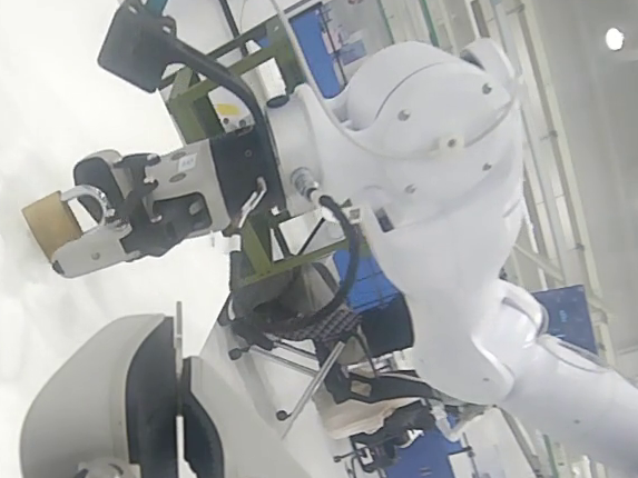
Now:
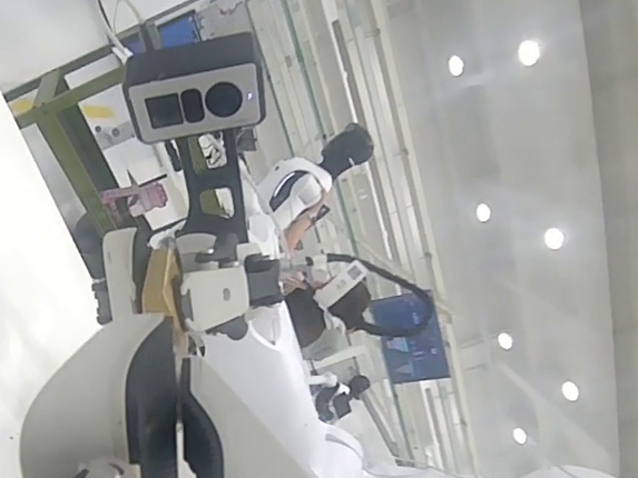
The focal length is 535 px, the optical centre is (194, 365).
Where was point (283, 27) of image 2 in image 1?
[416, 11]
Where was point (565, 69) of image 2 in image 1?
out of view
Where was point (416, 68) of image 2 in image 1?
[569, 44]
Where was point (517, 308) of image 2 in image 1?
out of view
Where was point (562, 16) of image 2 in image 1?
out of view
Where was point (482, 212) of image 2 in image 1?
out of view
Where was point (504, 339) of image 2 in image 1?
out of view
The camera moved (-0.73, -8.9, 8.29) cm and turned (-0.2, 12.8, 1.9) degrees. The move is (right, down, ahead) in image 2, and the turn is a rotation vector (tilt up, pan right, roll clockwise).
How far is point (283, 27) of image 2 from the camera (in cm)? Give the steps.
Same point in image 1: (416, 11)
Lens distortion: too large to triangulate
Depth ≈ 486.9 cm
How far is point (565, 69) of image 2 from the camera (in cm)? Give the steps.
Same point in image 1: out of view, so can't triangulate
Depth ≈ 387.9 cm
